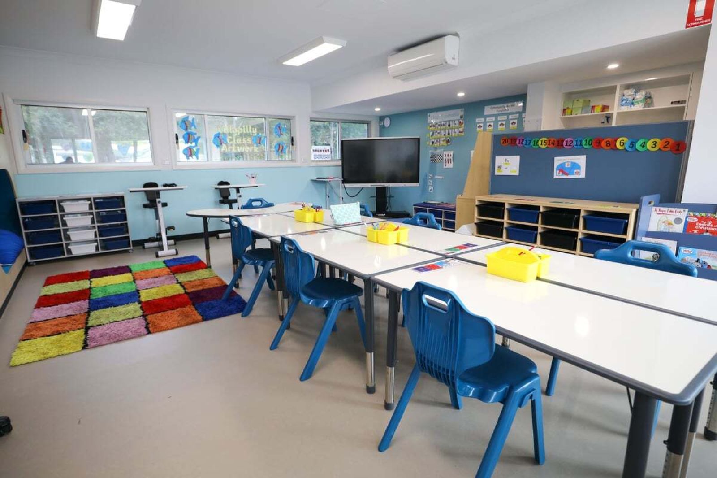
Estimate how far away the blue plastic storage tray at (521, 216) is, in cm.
408.2
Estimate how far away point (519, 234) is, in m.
4.14
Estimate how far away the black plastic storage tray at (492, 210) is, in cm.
441.0
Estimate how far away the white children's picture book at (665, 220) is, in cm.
297.5
